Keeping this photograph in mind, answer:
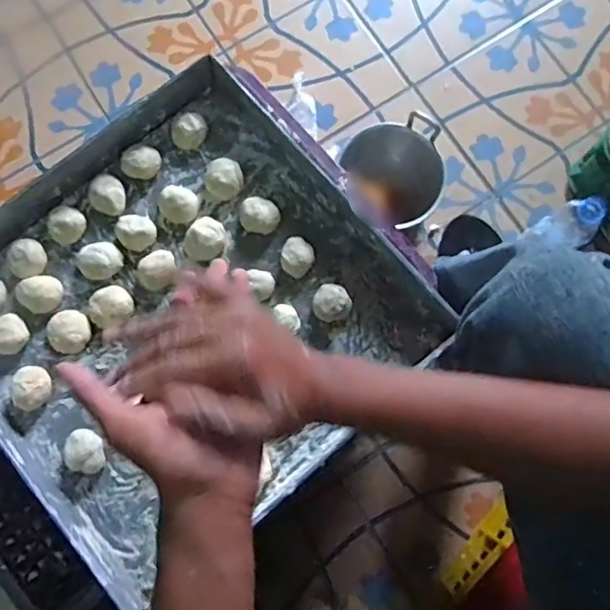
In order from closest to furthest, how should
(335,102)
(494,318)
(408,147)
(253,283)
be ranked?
1. (494,318)
2. (253,283)
3. (408,147)
4. (335,102)

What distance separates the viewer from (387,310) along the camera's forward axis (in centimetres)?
65.5

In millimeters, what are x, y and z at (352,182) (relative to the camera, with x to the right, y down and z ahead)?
(78, -201, 912)

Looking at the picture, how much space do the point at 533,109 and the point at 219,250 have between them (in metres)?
0.68

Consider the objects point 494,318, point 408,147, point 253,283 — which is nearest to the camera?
point 494,318

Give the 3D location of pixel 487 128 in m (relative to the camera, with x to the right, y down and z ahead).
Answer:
(0.324, -0.313, 0.988)

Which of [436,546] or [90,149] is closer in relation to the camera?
[90,149]

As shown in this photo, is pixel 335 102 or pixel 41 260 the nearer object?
pixel 41 260

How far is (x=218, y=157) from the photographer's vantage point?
68.6 centimetres

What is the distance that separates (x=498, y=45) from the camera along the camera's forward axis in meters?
1.03

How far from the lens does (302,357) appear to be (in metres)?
0.39

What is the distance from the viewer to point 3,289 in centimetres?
65.4

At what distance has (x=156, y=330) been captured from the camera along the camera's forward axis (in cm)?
37.5

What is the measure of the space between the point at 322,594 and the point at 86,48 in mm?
1010

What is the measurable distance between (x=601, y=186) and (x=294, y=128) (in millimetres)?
536

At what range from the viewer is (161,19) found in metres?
1.03

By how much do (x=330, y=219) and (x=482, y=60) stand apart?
1.880ft

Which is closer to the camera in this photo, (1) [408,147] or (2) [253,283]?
(2) [253,283]

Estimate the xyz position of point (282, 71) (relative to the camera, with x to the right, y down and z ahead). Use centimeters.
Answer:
(-4.1, -42.4, 101.1)

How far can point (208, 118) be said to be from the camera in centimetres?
70.3

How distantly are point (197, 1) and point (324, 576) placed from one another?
3.391 feet

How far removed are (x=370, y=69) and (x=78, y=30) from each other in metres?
0.53

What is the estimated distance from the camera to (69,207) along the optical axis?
66.8 centimetres
